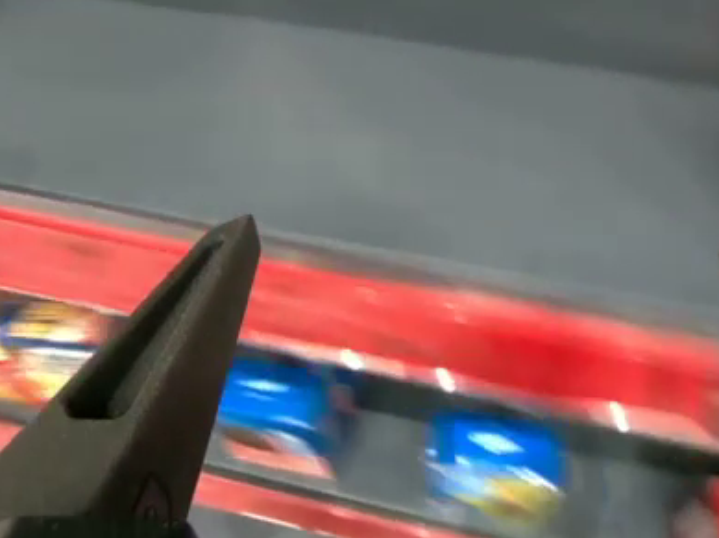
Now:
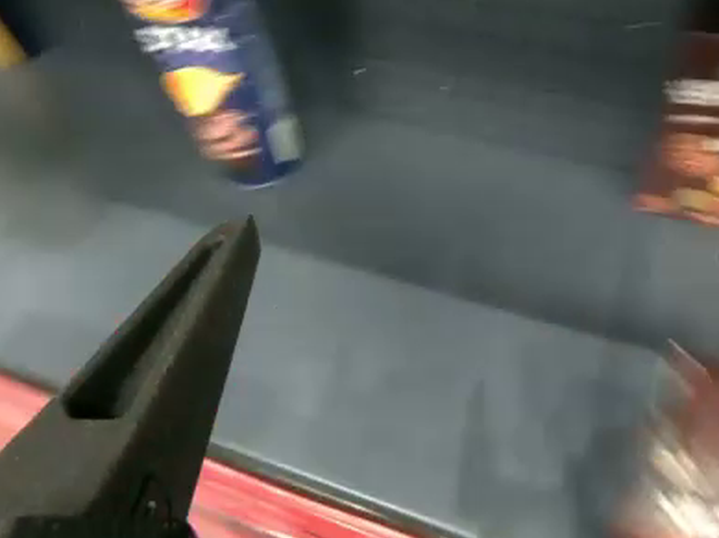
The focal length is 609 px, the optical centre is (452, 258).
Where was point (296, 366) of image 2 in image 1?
[334, 139]
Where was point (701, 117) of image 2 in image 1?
out of view
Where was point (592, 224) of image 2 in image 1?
out of view
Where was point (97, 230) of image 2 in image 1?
[23, 19]
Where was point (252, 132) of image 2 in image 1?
out of view
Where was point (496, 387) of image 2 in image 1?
[605, 143]
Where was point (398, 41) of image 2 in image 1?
out of view
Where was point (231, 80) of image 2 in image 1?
out of view
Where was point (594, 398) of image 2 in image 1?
out of view
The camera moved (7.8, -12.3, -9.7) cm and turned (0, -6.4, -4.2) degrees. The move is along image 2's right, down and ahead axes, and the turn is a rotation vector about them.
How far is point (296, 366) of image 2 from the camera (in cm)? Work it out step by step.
Match in image 1: (334, 139)
Lens distortion: small
Corrected for the turn = (334, 139) rotated by (0, 6.4, 4.2) degrees = (412, 135)
Disparity in y = 135 - 366 = -231 px
Pixels from centre = 135 - 258 = -123 px
Depth = (focal length * move down - pixels from centre * move ahead) / disparity = (609 * (-12.3) - (-123) * (-9.7)) / (-231) = (-7490.7 - 1193.1) / (-231) = -8683.8 / (-231) = 37.6 cm
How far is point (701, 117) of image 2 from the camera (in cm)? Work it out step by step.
Match in image 1: out of view, so can't triangulate
Depth ≈ 36.4 cm
